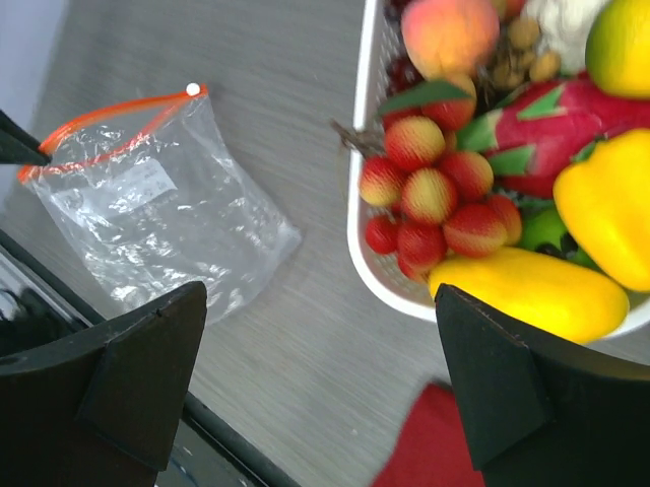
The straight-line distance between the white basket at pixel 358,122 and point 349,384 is 27.5 cm.
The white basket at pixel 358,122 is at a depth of 34.7 cm.
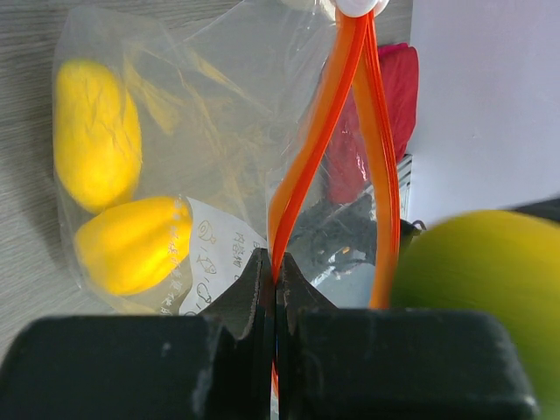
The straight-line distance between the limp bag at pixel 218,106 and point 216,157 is 5.6 cm.
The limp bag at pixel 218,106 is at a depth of 37.6 cm.
